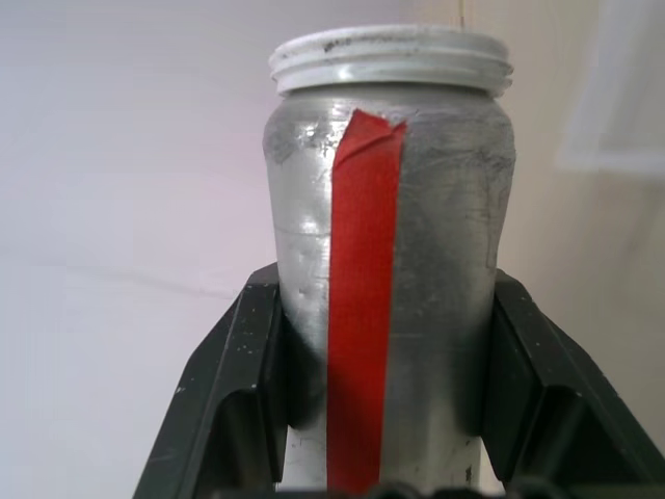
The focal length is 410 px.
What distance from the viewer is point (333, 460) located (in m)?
0.072

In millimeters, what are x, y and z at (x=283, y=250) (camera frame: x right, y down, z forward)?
(-8, 0, 69)

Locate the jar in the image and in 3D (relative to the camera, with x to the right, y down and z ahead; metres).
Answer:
(443, 187), at (0.016, -0.009, 0.058)

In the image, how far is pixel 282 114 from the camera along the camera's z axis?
6.7cm

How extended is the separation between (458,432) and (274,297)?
4.1 cm

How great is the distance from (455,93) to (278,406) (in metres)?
0.057

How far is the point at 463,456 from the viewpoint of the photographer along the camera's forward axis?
0.254ft

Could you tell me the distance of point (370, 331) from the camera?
63 mm

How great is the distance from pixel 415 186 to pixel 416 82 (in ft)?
0.050

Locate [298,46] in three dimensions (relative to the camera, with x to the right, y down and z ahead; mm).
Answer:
(-5, -31, 62)

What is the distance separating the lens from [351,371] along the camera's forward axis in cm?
6.6

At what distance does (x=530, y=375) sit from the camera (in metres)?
0.062

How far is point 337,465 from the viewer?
72 millimetres

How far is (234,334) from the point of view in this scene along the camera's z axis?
0.067m
